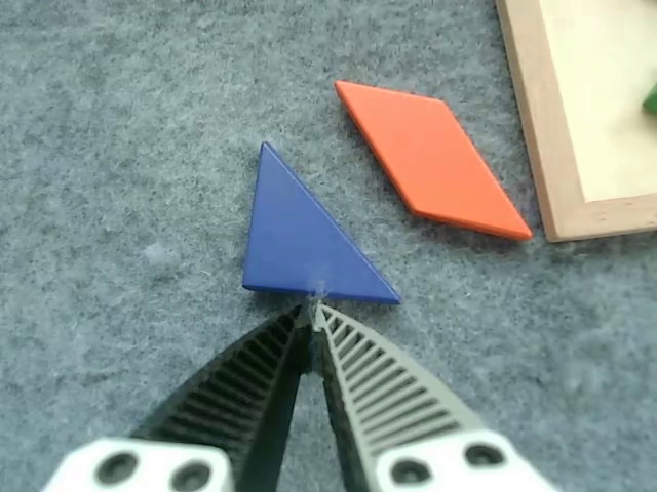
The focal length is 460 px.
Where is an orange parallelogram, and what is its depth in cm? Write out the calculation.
Position in the image: (431, 158)
Edge pixels: (394, 185), (467, 136)
Size in pixels = √((467 − 394)² + (185 − 136)²) = 88 px
True size ≈ 2.5 cm
Distance = focal length × true size / size in pixels = 460 × 2.5 / 88 = 13.1 cm
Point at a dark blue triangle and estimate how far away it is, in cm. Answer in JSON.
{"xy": [299, 241], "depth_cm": 13.4}
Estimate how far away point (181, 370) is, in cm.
14.1
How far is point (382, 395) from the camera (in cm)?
8.9
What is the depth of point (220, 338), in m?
0.142
